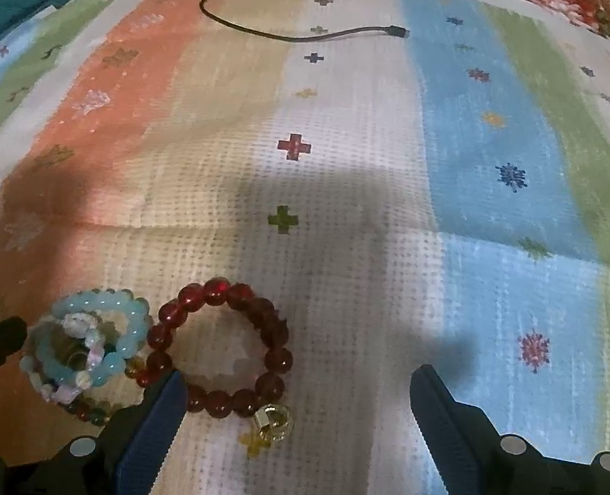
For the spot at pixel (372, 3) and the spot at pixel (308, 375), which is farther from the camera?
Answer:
the spot at pixel (372, 3)
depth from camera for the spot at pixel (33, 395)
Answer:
5.9 in
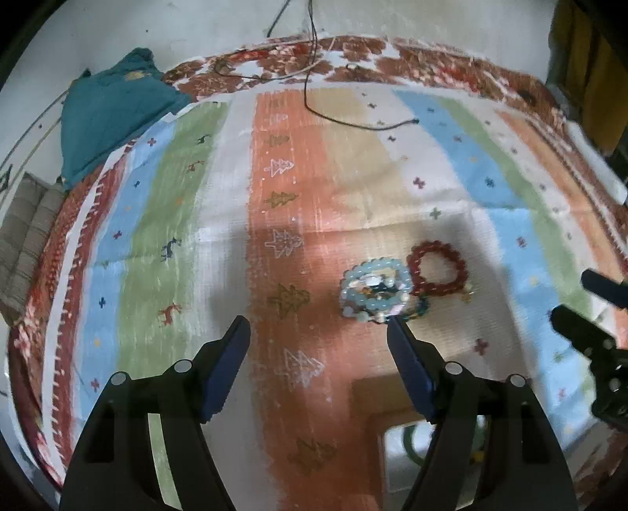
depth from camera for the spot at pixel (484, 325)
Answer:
8.3 in
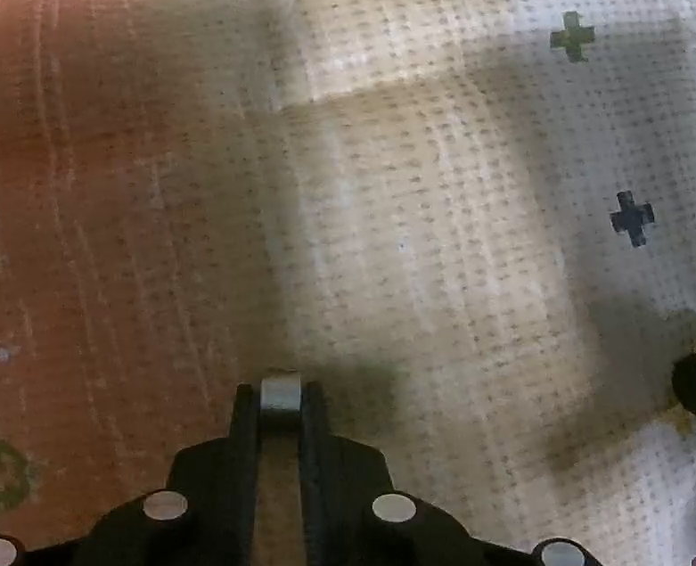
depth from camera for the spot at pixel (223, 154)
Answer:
5.0 in
